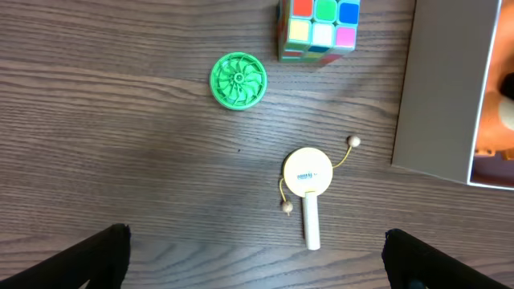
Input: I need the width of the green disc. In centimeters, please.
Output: 5.1 cm
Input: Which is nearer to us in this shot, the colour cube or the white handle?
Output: the colour cube
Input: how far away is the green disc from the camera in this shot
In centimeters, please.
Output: 23.3 cm
